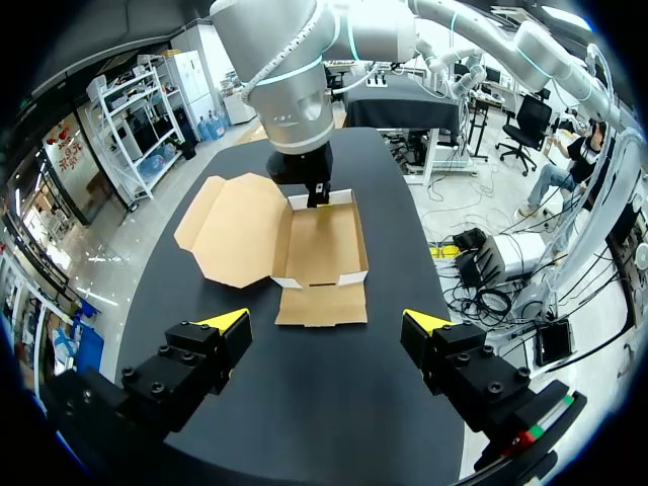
Which is nearer in depth, the box at (319, 243) or the spot at pixel (254, 320)? Answer in JSON.
=> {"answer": "spot at pixel (254, 320)"}
Which of the spot at pixel (443, 153) and the spot at pixel (376, 104) is the camera farther from? Answer in JSON.
=> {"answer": "spot at pixel (443, 153)"}
Would you say the spot at pixel (440, 110) or the spot at pixel (376, 168) is farther from the camera? Answer in JSON.
=> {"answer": "spot at pixel (440, 110)"}
Is it the spot at pixel (169, 210) or the spot at pixel (487, 327) that's farther from the camera? Answer in JSON.
=> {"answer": "spot at pixel (169, 210)"}
Could you work out the distance between the spot at pixel (169, 210) and the box at (319, 243) in mm? Answer in JSON.
=> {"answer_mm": 2362}
distance from the spot at pixel (376, 104) to the spot at pixel (376, 168) in mm? Answer in JSON.
=> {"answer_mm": 806}
